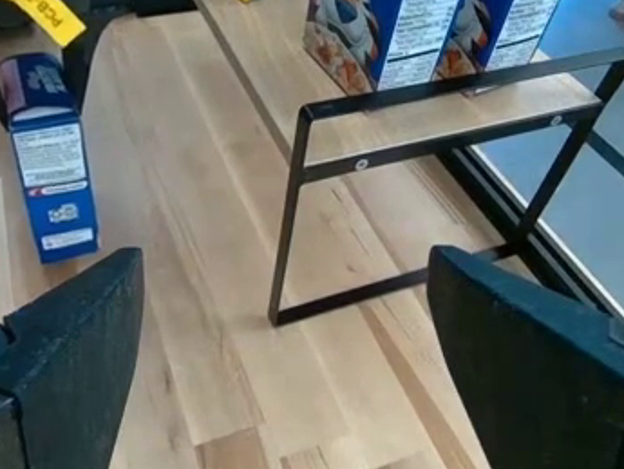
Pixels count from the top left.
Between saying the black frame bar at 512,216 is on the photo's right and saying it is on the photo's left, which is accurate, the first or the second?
the first
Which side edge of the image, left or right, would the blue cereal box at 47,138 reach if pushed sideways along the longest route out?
right
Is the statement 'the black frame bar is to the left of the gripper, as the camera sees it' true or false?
false
